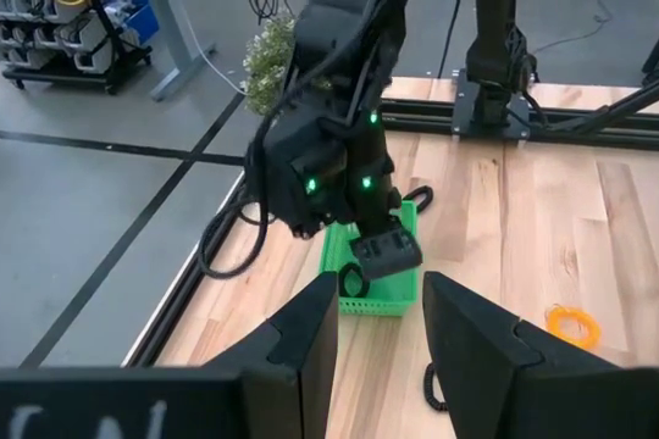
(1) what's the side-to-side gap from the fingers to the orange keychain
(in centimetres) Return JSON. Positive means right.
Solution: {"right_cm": 24.1}
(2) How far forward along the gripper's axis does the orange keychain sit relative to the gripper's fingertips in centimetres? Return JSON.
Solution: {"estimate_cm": 30.3}
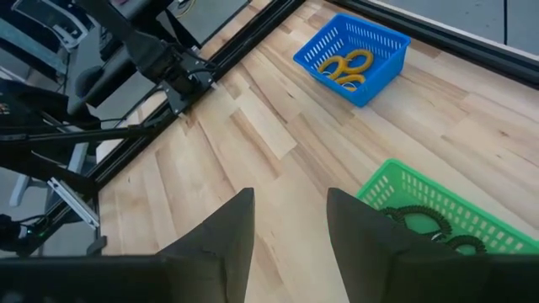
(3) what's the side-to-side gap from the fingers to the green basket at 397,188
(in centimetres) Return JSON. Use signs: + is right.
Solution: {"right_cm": 14.9}
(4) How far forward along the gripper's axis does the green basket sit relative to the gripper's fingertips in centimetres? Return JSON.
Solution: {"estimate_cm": 20.0}
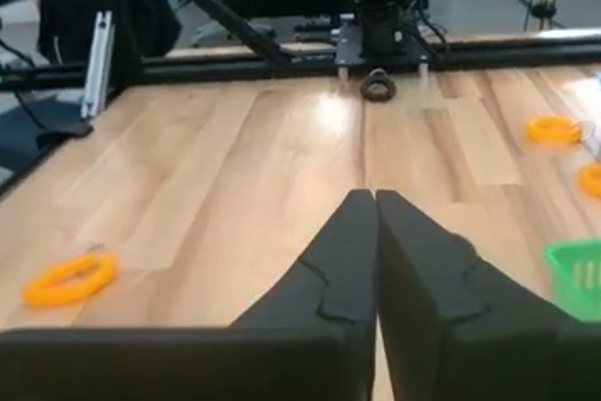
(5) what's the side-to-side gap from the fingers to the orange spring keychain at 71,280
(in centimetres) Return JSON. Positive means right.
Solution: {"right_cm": -18.8}
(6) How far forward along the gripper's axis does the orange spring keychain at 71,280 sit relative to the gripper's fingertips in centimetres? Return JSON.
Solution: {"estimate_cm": 22.2}
